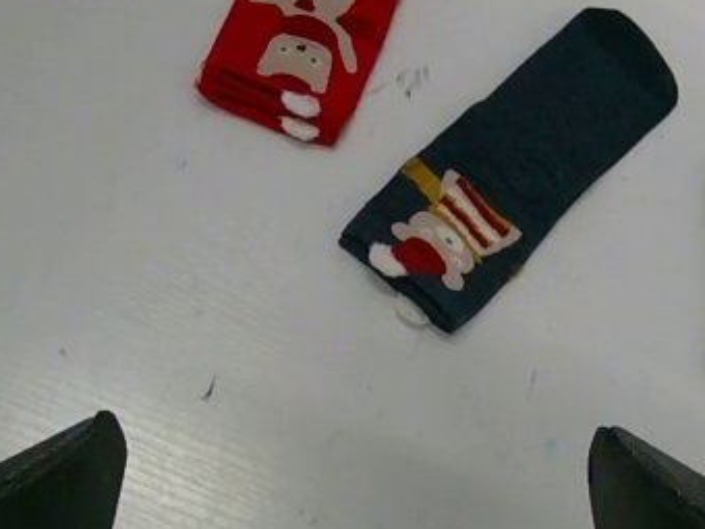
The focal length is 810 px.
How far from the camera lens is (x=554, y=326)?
43.6 cm

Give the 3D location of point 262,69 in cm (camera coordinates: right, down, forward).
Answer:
(-4.8, -10.4, 45.2)

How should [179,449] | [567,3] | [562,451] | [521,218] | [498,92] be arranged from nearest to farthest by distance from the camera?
[179,449] < [562,451] < [521,218] < [498,92] < [567,3]

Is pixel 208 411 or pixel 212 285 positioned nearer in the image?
pixel 208 411

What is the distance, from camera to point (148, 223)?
41.8cm

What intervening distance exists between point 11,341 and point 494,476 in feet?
0.791

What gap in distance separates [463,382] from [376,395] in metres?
0.047

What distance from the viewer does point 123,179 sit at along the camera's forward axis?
1.394ft

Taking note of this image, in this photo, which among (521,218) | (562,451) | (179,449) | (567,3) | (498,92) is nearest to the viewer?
(179,449)

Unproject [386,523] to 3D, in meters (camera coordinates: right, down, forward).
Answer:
(0.016, 0.124, 0.379)

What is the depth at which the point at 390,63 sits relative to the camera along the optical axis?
0.484m

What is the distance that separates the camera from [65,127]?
16.95 inches

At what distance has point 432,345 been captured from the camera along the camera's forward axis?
41.9cm

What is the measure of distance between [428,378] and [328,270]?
76mm

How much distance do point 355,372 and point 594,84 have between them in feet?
0.771

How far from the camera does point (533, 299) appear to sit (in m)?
0.441

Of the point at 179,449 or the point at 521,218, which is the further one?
the point at 521,218

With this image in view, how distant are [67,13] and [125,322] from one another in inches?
7.07

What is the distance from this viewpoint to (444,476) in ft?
1.289

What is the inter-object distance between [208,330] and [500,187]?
17.7cm

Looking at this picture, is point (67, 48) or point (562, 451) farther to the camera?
point (67, 48)

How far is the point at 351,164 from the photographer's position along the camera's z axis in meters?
0.452

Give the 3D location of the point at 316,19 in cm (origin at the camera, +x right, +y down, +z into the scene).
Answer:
(-2.0, -13.6, 47.1)
